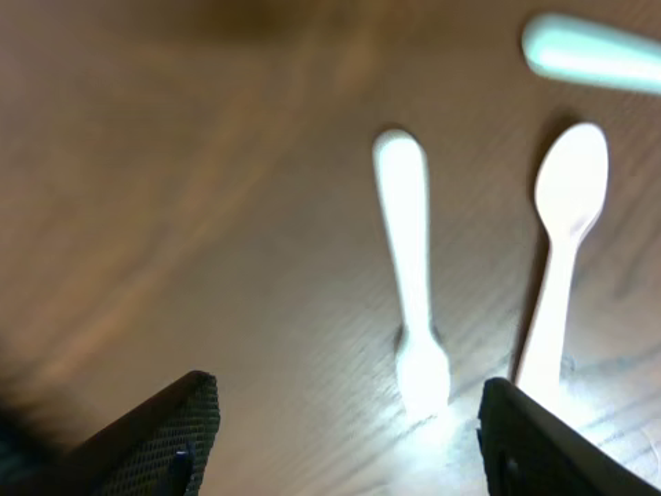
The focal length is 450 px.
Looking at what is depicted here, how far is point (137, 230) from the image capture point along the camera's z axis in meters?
0.245

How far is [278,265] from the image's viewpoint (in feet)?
0.789

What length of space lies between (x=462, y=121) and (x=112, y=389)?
0.249 meters

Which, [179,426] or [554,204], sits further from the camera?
[554,204]

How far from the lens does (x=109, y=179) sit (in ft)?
0.786

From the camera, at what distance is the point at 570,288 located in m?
0.226

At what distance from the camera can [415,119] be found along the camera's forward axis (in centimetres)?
21.5

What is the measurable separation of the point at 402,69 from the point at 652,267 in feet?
0.525

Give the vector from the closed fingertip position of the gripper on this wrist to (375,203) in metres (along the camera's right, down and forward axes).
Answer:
(0.020, -0.057, 0.132)

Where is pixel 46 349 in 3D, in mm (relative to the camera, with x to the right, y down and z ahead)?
(-169, 60, 269)

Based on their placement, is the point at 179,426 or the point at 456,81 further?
the point at 456,81

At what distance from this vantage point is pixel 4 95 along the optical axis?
235 mm

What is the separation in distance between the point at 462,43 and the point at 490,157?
5.5 cm

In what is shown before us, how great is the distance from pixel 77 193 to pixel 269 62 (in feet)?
0.410

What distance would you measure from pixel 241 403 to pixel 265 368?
2.8 cm

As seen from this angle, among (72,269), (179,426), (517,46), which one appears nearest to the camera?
(179,426)

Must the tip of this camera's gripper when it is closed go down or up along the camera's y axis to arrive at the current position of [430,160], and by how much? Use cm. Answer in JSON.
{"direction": "up", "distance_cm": 7.8}

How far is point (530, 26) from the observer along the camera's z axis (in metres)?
0.199

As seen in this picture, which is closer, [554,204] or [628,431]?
[554,204]

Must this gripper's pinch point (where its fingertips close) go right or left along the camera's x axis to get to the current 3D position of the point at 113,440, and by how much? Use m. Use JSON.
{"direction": "left", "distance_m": 0.037}

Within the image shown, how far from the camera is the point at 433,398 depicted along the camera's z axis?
25.0cm

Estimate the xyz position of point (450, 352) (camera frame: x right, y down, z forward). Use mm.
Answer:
(66, 57, 242)

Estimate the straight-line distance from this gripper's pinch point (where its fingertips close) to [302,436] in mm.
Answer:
188

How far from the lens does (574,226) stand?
217 millimetres

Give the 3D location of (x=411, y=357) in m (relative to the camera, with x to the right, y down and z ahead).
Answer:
(0.045, 0.060, 0.245)

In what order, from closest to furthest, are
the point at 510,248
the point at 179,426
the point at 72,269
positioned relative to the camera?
the point at 179,426 → the point at 510,248 → the point at 72,269

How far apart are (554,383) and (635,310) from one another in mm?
57
